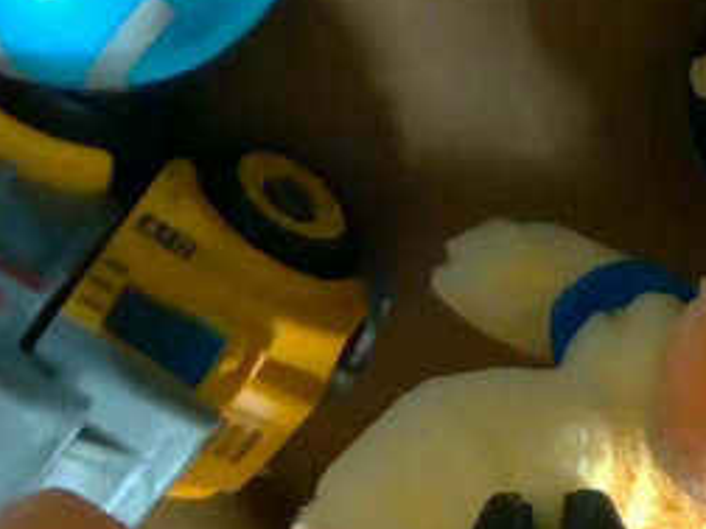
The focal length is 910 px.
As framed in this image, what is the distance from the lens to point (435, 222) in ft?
0.613

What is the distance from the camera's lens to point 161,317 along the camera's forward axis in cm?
14.8

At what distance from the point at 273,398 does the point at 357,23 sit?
6.9cm

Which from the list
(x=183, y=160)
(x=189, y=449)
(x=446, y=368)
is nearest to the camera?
(x=189, y=449)

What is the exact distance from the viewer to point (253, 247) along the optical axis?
15.8cm

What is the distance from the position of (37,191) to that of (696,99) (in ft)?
0.344

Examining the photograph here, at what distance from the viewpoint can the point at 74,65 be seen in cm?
12.9

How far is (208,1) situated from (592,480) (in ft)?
0.255

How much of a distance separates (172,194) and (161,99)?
0.031 metres

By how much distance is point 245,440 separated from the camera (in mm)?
163

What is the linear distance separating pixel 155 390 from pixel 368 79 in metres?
0.071

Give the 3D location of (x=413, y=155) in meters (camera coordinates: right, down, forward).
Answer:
(0.012, -0.022, 0.181)

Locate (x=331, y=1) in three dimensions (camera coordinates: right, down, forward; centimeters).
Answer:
(-0.3, -4.8, 16.8)

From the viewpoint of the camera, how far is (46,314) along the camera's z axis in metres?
0.137

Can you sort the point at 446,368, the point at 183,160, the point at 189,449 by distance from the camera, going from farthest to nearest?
the point at 446,368
the point at 183,160
the point at 189,449

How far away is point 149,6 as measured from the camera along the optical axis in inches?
4.81

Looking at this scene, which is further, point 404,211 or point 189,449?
point 404,211

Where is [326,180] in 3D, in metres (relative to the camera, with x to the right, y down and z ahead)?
(-0.004, -0.017, 0.186)

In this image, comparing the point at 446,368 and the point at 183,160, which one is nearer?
the point at 183,160

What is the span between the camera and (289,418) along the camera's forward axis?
0.163 m

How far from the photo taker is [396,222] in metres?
0.188

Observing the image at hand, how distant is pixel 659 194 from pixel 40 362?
0.370ft
